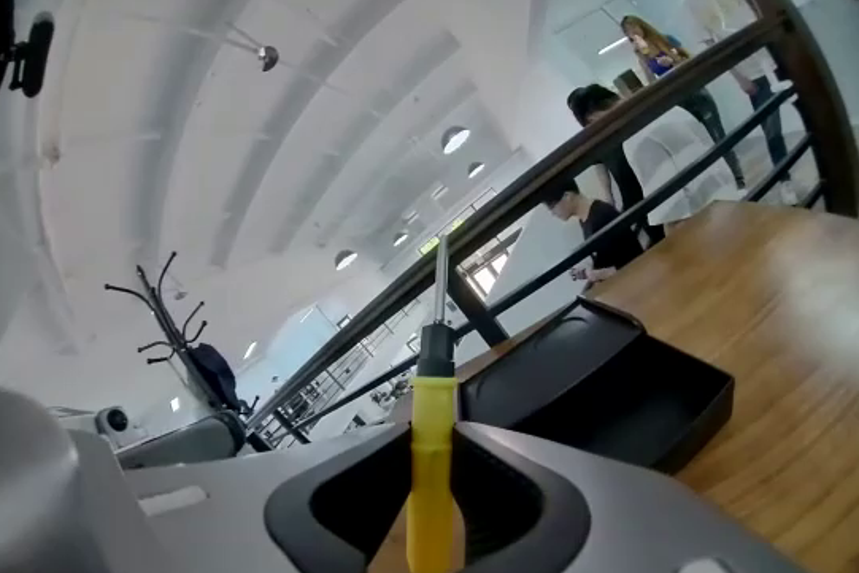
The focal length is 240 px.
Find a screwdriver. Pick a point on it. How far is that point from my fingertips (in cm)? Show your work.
Where the fingertips would meet: pixel (423, 427), depth ~ 10.7 cm
Screwdriver: pixel (434, 448), depth ~ 10.0 cm
Forward = object depth - fingertip depth = 10.0 - 10.7 = -0.7 cm
Right of the fingertips ~ 0.5 cm
Down from the fingertips ~ 0.8 cm
Distance = sqrt(forward**2 + right**2 + down**2) = sqrt((-0.7)**2 + 0.5**2 + 0.8**2) = 1.2 cm
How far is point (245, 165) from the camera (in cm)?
227.2
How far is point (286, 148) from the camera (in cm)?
249.8
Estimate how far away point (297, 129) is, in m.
2.360
